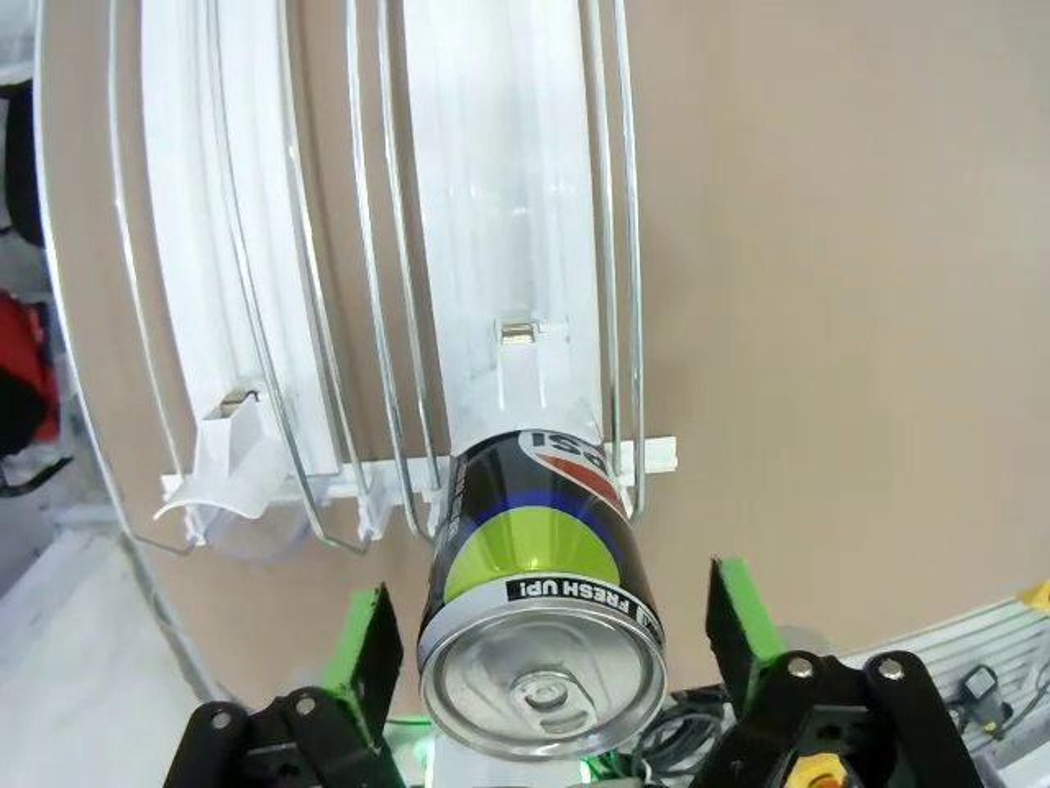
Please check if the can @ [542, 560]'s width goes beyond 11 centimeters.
nope
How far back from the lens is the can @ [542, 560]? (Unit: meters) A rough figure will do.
0.12 meters
